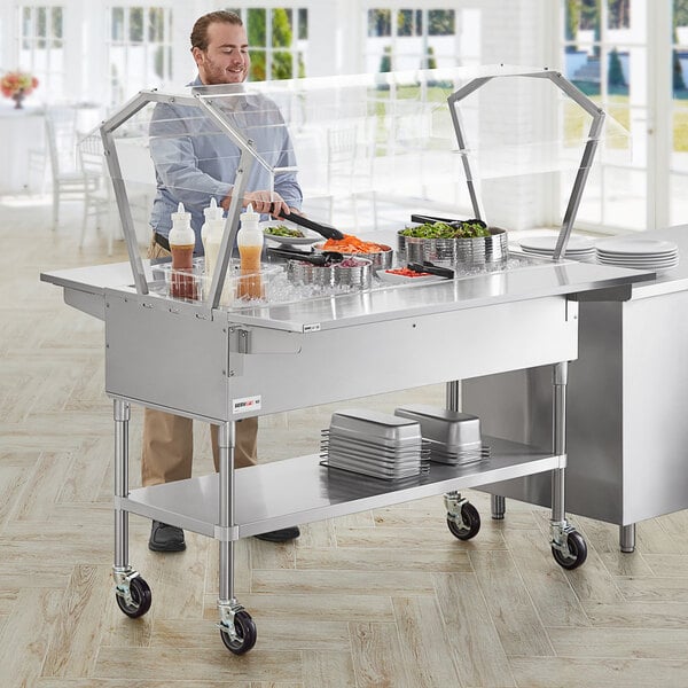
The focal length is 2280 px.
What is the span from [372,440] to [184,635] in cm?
84

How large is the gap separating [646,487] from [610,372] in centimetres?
38

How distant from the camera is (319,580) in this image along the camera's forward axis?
6.52 metres

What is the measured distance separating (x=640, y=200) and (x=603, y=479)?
8847mm

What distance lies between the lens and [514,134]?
21.8ft

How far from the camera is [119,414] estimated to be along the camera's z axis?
6.00 meters

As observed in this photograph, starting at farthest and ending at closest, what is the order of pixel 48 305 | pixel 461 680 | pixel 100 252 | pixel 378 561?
pixel 100 252 > pixel 48 305 > pixel 378 561 > pixel 461 680

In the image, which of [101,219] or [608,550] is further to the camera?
[101,219]

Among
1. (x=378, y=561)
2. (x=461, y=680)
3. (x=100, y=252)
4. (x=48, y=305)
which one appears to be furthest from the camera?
(x=100, y=252)

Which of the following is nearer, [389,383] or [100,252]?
[389,383]

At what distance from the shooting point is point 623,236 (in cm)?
767

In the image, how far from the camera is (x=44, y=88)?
2343 cm

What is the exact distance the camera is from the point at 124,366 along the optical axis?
5.92 m

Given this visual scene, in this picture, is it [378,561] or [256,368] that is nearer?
[256,368]

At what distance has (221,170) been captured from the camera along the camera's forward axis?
21.8 feet

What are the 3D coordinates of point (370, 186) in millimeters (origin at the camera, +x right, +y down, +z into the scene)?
(72, -420, 6084)

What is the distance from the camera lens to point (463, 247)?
6449 mm

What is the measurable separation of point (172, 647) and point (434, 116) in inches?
70.6

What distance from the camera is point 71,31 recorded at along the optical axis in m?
22.9

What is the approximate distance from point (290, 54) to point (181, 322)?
14543 mm

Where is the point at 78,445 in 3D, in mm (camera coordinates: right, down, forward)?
(-1006, 385, 8645)

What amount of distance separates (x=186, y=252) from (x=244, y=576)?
3.79 feet

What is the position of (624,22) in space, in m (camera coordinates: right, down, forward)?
(1.88, -2.16, 15.31)
